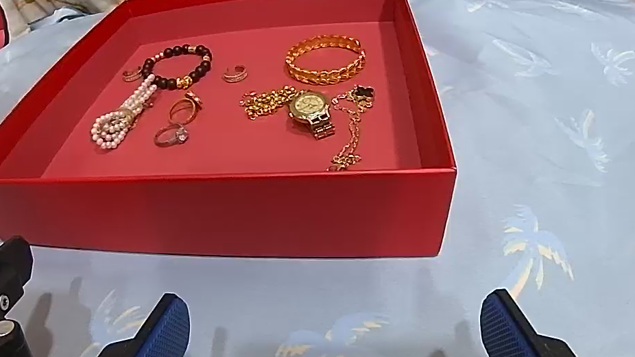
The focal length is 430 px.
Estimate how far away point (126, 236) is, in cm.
17.2
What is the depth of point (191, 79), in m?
0.286
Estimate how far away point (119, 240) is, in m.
0.175
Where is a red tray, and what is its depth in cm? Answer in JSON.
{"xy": [247, 186], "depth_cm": 14.6}
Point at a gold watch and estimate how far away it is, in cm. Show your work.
Pixel: (307, 105)
Edges: (294, 95), (334, 128)
Size in pixels = √((334 - 294)² + (128 - 95)²) = 52 px
True size ≈ 3.0 cm
Depth = focal length × true size / size in pixels = 430 × 3.0 / 52 = 24.8 cm
